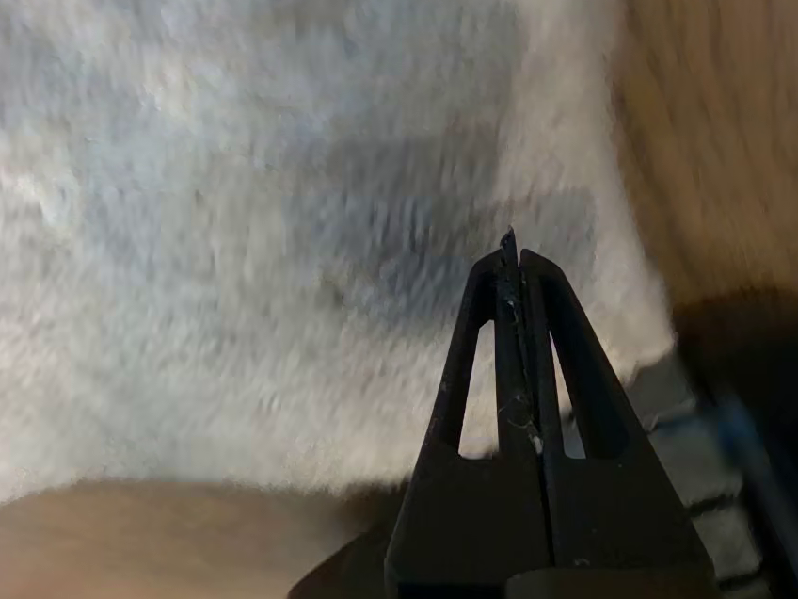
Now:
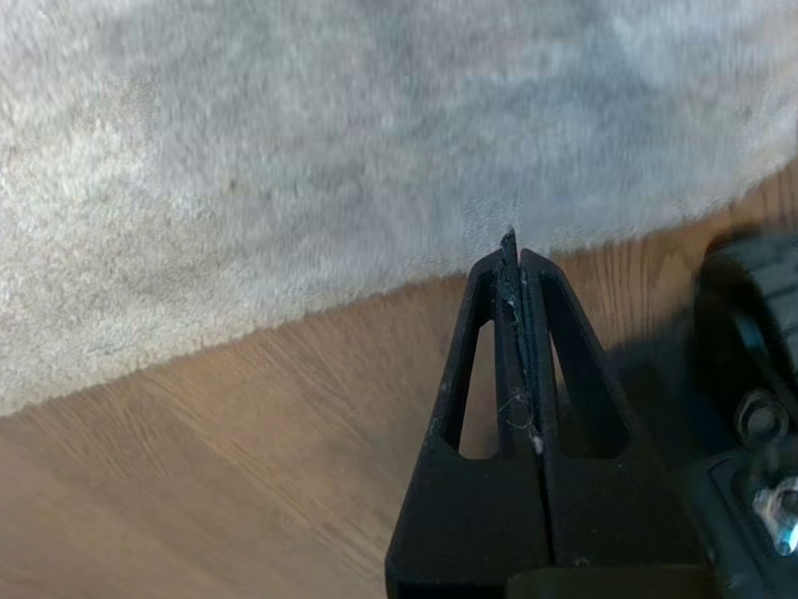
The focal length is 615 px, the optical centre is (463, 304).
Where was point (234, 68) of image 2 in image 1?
out of view
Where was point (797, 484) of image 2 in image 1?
out of view
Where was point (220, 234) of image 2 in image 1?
out of view
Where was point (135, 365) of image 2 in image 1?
out of view
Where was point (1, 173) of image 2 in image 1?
out of view
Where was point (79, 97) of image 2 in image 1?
out of view
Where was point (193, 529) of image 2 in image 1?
out of view
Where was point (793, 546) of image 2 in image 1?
out of view
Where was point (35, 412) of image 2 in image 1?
out of view
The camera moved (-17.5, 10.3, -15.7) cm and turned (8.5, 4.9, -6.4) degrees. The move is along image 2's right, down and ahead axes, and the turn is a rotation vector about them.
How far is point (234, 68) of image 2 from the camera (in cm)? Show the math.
Same point in image 1: out of view, so can't triangulate
Depth by eye: about 30.4 cm
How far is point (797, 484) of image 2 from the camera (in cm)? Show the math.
Same point in image 1: out of view, so can't triangulate
Depth by eye: about 28.9 cm
